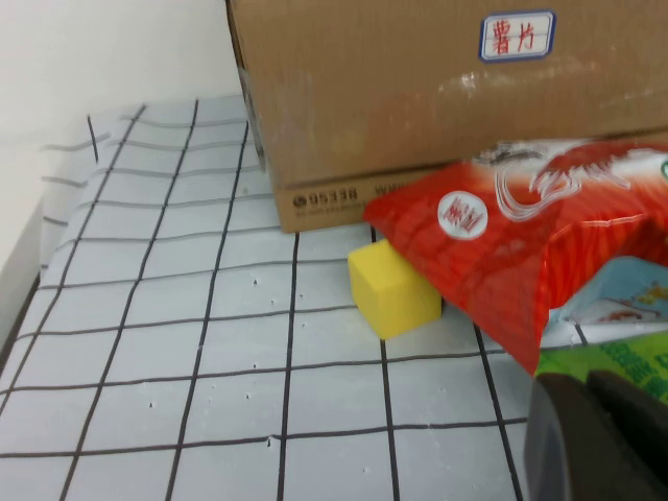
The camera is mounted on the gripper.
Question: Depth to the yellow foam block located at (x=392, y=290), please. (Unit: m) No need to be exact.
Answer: about 0.31 meters

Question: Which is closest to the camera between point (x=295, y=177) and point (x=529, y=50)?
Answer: point (x=529, y=50)

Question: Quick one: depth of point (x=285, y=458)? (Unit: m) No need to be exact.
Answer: about 0.29 meters

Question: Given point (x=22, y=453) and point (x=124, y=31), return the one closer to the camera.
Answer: point (x=22, y=453)

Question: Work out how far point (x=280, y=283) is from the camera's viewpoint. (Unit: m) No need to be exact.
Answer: about 0.38 meters

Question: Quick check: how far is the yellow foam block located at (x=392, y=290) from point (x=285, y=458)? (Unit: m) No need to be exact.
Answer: about 0.09 meters

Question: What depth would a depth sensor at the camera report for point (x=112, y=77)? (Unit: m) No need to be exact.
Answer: about 0.61 meters

